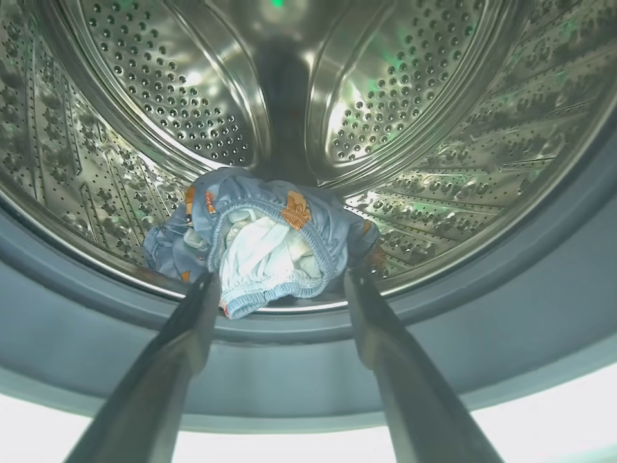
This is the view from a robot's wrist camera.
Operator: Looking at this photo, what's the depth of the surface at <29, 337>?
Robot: The depth is 0.142 meters.
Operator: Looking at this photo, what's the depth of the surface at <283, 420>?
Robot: The depth is 0.175 meters.
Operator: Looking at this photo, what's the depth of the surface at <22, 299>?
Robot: The depth is 0.146 meters.
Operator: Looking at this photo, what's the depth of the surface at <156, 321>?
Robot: The depth is 0.193 meters.
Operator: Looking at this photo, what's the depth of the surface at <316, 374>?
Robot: The depth is 0.192 meters.
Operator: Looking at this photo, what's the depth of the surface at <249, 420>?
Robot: The depth is 0.173 meters.
